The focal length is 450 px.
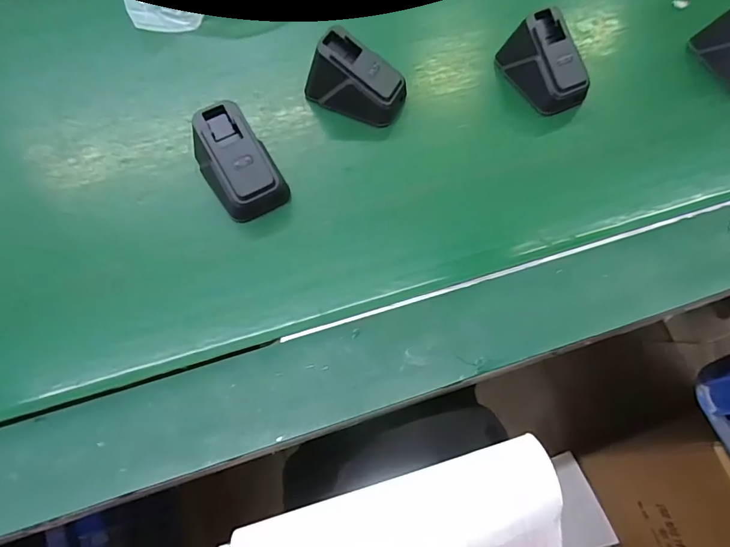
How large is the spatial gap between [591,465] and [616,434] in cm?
11.6

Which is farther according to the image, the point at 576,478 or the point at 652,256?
the point at 576,478

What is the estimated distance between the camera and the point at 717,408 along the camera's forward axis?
54.7 centimetres

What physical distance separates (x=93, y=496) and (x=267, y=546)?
9.0cm

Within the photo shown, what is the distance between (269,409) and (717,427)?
0.583 m

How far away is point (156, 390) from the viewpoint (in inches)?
9.50

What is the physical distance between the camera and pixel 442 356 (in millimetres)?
252

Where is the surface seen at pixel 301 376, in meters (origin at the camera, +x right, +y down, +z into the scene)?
(-0.035, 0.057, 0.244)

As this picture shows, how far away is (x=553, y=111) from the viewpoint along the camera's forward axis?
330 millimetres

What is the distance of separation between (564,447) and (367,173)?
88.9 centimetres

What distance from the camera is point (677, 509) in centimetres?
65.4

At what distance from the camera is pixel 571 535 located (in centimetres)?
87.1

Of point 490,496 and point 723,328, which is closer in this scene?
point 490,496

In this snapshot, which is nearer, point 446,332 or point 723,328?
point 446,332

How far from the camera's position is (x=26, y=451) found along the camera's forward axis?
0.224 m

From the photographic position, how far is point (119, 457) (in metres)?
0.228

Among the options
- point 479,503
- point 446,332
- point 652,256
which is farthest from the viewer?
point 652,256

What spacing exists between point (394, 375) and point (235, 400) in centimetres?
8.8

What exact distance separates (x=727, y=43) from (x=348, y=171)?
0.992ft

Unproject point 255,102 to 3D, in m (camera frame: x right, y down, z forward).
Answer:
(-0.082, -0.128, 0.333)

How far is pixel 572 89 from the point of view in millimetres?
320

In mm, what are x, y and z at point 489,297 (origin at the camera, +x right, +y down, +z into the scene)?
(77, 15, 276)

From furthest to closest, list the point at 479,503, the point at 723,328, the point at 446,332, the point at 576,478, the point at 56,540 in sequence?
the point at 723,328, the point at 576,478, the point at 56,540, the point at 446,332, the point at 479,503
